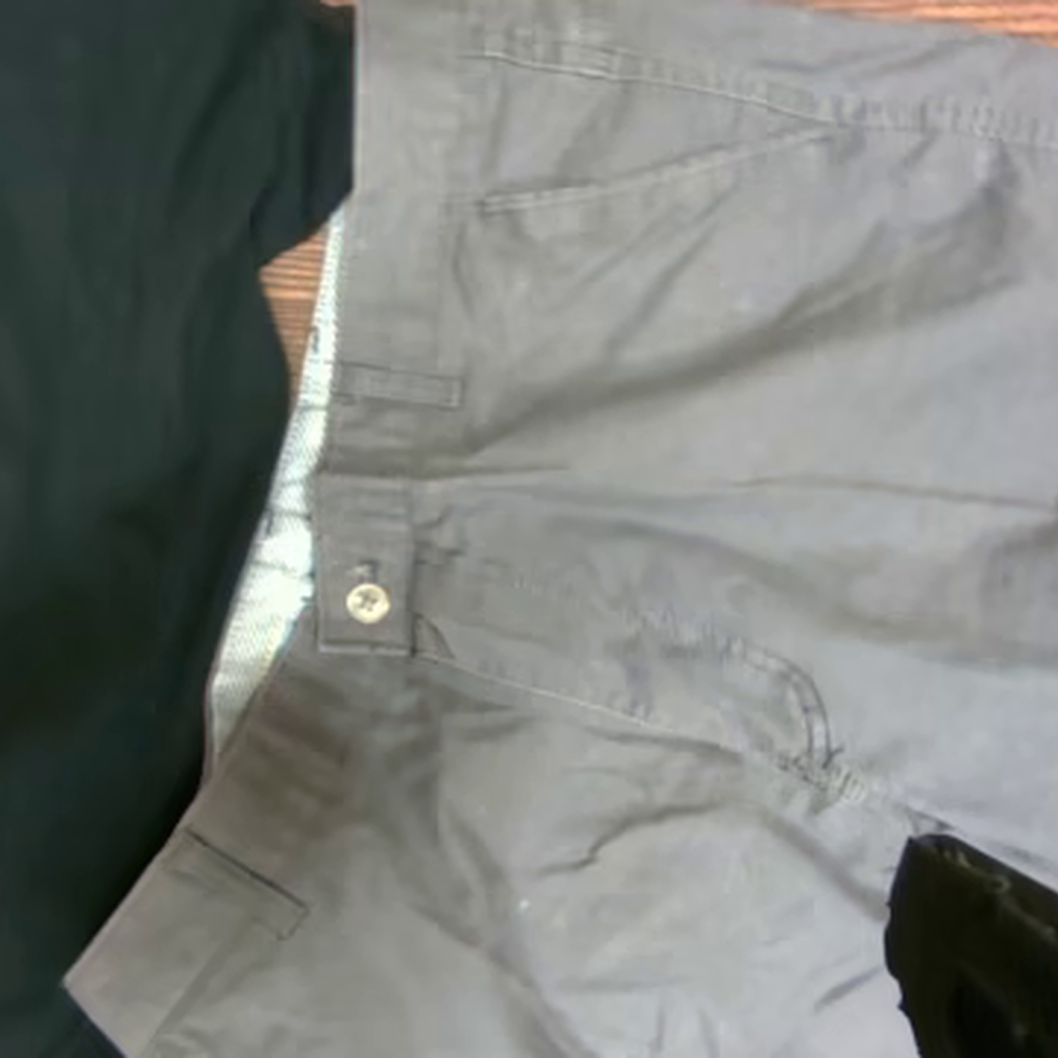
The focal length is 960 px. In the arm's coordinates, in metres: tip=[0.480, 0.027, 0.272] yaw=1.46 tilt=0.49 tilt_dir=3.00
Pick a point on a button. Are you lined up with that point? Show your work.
Button: at (368, 603)
Where the gripper would land: (425, 644)
Offset right in the picture ≈ -0.023 m
Offset up in the picture ≈ 0.015 m
Picture right, in the arm's axes = (cos(yaw), sin(yaw)) = (cos(1.46), sin(1.46)) = (0.111, 0.994)
Picture up, in the arm's axes = (-sin(yaw), cos(yaw)) = (-0.994, 0.111)
Move = offset right * picture right + offset up * picture up = -0.023 * (0.111, 0.994) + 0.015 * (-0.994, 0.111) = (-0.017, -0.021) m
New position = tip + move = (0.480, 0.027) + (-0.017, -0.021) = (0.463, 0.006) m
Length of the move = sqrt((-0.017)^2 + (-0.021)^2) = 0.027 m
Lined up (within 0.02 m)? 0.027 >= 0.02, so no
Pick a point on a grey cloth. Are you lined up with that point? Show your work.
Grey cloth: at (844, 486)
Where the gripper would land: (425, 644)
Offset right in the picture ≈ 0.164 m
Offset up in the picture ≈ 0.064 m
Picture right, in the arm's axes = (cos(yaw), sin(yaw)) = (cos(1.46), sin(1.46)) = (0.111, 0.994)
Picture up, in the arm's axes = (-sin(yaw), cos(yaw)) = (-0.994, 0.111)
Move = offset right * picture right + offset up * picture up = 0.164 * (0.111, 0.994) + 0.064 * (-0.994, 0.111) = (-0.045, 0.170) m
New position = tip + move = (0.480, 0.027) + (-0.045, 0.170) = (0.435, 0.197) m
Length of the move = sqrt((-0.045)^2 + 0.170^2) = 0.176 m
Lined up (within 0.02 m)? 0.176 >= 0.02, so no
